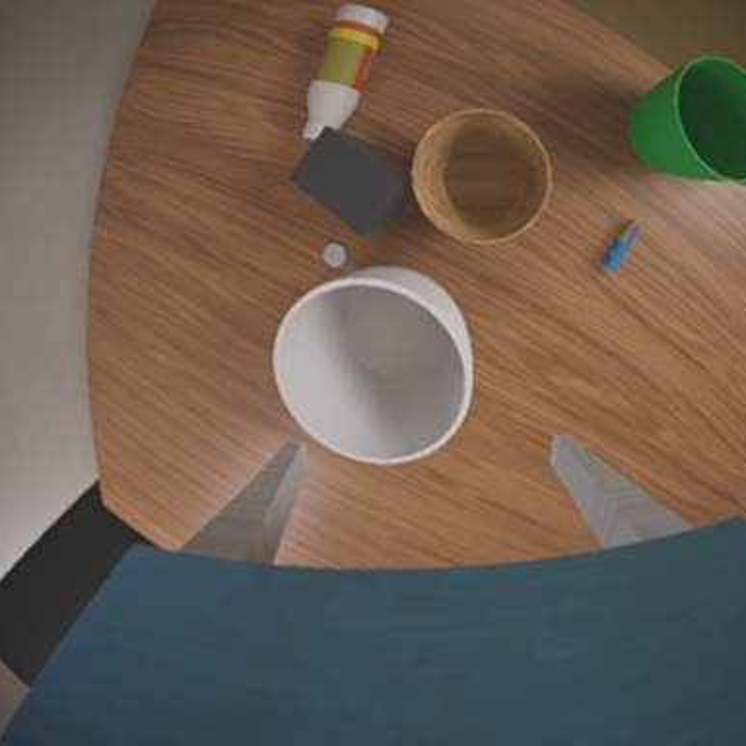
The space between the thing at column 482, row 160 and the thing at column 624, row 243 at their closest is 9.0 cm.
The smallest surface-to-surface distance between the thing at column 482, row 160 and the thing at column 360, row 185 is 0.5 cm.
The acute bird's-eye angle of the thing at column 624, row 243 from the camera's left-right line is 65°.
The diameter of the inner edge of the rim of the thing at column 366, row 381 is 14.0 cm.
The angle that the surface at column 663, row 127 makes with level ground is 89°.
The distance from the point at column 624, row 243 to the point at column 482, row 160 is 14.0 cm.
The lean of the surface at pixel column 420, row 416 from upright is 7°.
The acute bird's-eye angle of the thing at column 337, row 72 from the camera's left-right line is 73°.
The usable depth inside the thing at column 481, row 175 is 7.8 cm.
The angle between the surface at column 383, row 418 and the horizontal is 82°.
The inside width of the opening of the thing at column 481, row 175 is 8.9 cm.
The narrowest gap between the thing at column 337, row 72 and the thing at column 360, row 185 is 1.2 cm.
